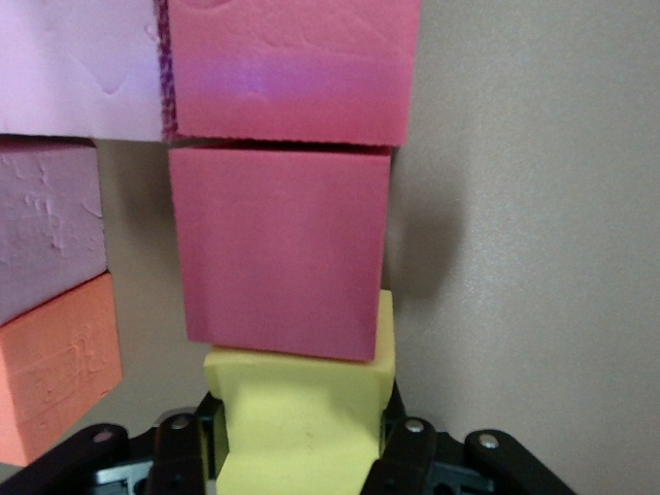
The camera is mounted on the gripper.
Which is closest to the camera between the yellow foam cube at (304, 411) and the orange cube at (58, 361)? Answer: yellow foam cube
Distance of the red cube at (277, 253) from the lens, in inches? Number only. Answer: 4.3
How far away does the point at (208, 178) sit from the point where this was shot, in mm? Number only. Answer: 107
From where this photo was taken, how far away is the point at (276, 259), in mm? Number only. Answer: 111
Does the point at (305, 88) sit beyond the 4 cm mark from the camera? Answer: yes
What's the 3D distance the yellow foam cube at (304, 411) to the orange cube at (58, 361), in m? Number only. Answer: 0.113
